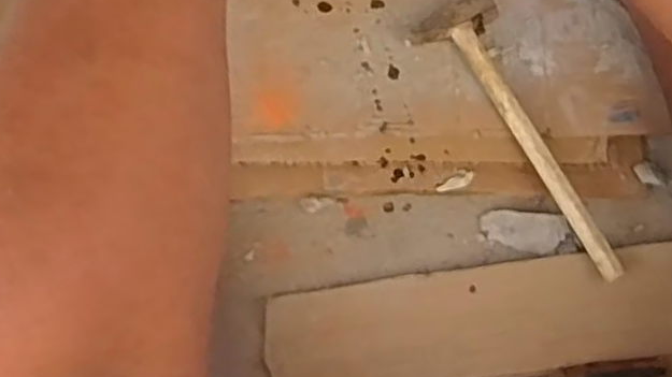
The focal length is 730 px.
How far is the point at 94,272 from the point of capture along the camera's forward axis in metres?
0.24

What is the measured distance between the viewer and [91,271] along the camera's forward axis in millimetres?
237

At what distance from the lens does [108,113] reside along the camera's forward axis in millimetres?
250

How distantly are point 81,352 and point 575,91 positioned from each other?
60.6 centimetres

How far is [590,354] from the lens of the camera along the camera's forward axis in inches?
25.89

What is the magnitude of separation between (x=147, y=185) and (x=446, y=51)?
0.55 m

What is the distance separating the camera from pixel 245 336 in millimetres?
731

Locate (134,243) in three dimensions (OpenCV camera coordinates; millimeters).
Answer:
(-64, 18, 247)

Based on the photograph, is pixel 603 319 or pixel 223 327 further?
pixel 223 327

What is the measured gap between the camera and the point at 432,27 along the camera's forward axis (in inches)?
28.79

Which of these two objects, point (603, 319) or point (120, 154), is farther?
point (603, 319)

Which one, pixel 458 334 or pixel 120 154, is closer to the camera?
pixel 120 154

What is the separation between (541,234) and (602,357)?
0.13 m

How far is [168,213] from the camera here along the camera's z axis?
0.26m

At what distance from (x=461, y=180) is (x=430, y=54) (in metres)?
0.14

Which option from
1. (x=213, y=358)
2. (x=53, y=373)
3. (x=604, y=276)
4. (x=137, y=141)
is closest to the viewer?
(x=53, y=373)

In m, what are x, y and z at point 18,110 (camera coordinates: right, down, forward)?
(-0.099, -0.024, 0.250)

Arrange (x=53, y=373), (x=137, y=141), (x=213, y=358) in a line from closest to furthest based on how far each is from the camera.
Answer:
(x=53, y=373)
(x=137, y=141)
(x=213, y=358)

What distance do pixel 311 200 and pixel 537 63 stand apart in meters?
0.27

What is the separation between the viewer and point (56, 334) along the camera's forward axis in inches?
9.01

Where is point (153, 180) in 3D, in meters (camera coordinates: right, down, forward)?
(-0.059, -0.002, 0.254)

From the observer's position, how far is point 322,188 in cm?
74.8

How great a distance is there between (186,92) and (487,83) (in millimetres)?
496
